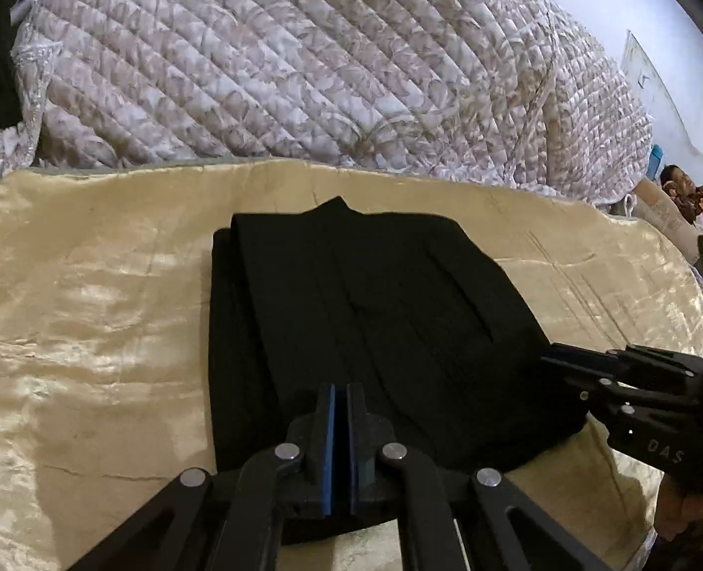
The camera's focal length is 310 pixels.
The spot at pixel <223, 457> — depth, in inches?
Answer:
4.3
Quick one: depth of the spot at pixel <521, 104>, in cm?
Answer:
38.8
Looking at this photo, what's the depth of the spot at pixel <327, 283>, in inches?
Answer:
6.4
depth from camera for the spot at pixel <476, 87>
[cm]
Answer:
34.6
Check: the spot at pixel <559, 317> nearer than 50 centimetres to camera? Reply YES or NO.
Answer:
YES
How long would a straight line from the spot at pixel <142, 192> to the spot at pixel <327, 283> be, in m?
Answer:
0.235
